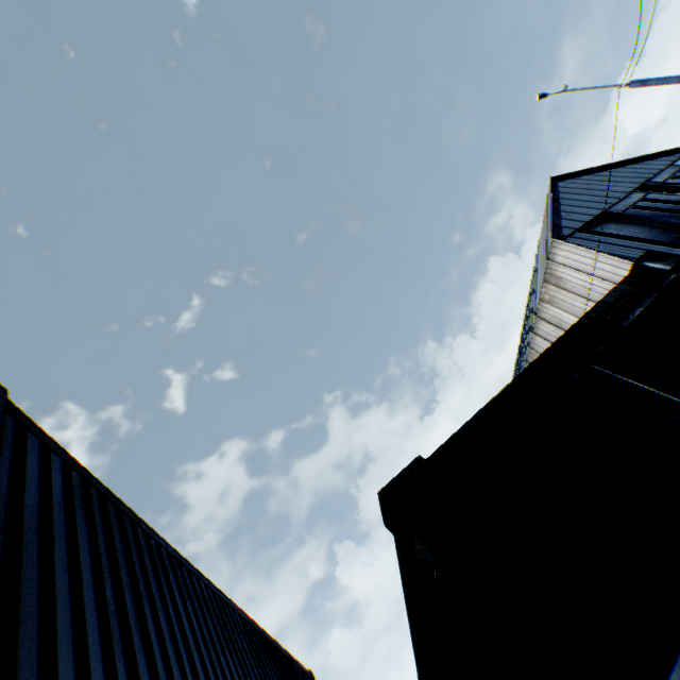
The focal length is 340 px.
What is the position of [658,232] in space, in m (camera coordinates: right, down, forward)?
(19.48, -6.60, 20.81)

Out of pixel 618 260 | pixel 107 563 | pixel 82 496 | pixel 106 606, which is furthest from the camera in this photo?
pixel 618 260

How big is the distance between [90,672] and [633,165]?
4204cm

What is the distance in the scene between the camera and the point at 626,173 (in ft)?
92.3

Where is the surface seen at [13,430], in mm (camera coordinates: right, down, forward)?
(-2652, 737, 2760)

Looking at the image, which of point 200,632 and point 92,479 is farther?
point 200,632

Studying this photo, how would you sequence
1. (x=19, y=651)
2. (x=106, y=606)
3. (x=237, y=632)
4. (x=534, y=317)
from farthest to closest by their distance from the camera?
(x=534, y=317) → (x=237, y=632) → (x=106, y=606) → (x=19, y=651)

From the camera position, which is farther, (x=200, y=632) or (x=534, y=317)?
(x=534, y=317)

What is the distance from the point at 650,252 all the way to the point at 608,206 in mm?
27672

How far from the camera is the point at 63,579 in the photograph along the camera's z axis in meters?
2.29

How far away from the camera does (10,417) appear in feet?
9.30

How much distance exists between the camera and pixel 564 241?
20.1m

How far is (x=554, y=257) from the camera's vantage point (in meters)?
21.2

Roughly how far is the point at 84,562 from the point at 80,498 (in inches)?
28.0

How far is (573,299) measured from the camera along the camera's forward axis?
21.0 m

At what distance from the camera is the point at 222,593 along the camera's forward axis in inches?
229

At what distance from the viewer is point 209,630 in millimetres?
4332

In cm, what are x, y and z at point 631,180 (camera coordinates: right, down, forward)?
(2303, -1262, 2684)

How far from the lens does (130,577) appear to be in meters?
3.22

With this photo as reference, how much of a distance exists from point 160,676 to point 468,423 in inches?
128

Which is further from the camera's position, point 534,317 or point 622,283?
point 534,317

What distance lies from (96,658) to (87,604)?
1.18 ft

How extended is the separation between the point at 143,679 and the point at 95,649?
0.59m
